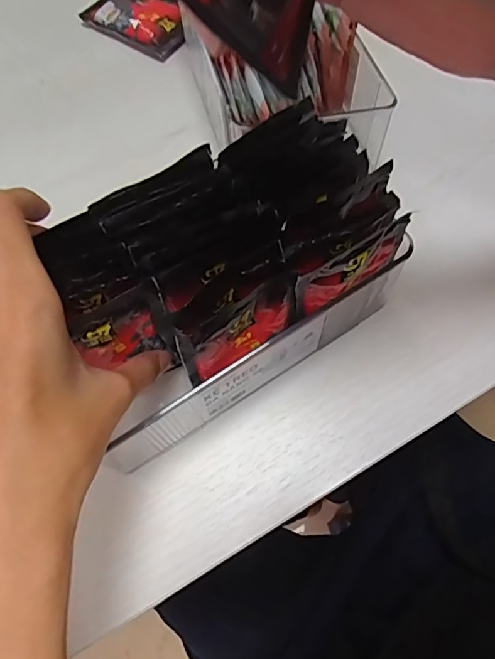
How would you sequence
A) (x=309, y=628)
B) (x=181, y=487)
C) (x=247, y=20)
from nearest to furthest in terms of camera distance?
(x=247, y=20)
(x=181, y=487)
(x=309, y=628)

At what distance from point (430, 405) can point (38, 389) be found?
0.225 metres

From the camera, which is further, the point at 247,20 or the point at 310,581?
the point at 310,581

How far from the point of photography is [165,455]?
0.292 m

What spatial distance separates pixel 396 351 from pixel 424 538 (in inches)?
9.98

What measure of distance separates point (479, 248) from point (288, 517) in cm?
22.7

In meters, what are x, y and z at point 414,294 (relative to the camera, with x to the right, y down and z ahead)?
(0.114, -0.024, 0.330)

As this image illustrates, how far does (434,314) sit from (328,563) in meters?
0.290

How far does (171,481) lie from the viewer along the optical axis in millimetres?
287

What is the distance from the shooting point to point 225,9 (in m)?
0.121

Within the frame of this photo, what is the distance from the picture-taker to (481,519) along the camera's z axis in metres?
0.471

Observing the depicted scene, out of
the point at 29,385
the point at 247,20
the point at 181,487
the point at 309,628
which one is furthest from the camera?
the point at 309,628

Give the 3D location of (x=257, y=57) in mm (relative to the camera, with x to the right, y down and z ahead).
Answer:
(3, -74, 132)

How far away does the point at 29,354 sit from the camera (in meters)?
0.182

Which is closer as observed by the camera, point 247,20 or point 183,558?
point 247,20

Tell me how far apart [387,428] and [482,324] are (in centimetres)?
9.9

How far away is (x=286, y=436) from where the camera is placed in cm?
29.4

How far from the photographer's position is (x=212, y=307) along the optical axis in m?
0.230

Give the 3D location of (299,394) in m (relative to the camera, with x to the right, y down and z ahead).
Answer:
(0.033, 0.041, 0.308)

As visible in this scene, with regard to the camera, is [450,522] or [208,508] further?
[450,522]

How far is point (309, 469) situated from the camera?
0.935 ft

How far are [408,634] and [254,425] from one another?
0.947ft

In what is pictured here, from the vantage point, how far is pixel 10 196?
0.201m
